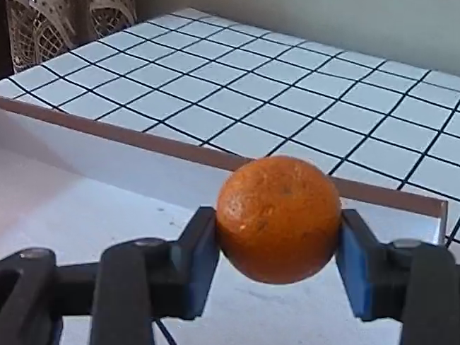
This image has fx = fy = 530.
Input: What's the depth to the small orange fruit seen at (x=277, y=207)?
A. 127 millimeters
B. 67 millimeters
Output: A.
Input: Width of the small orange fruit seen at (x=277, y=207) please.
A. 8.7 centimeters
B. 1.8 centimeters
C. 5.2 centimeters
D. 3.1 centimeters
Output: D.
